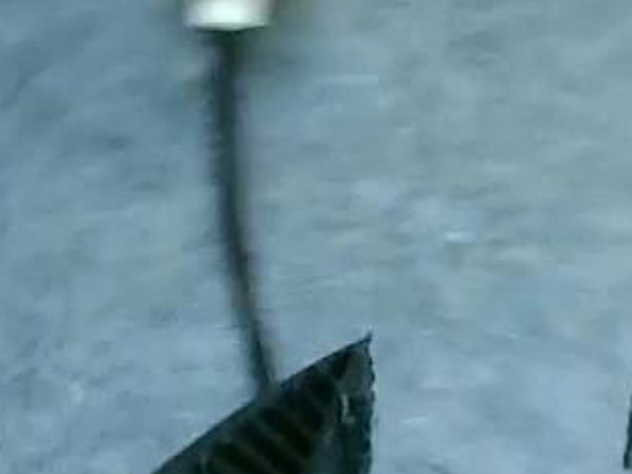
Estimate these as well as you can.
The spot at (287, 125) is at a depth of 213mm.
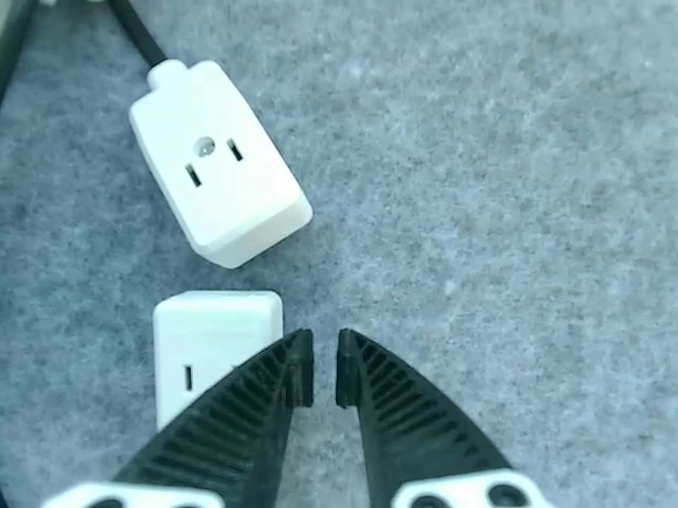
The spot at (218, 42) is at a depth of 148mm.
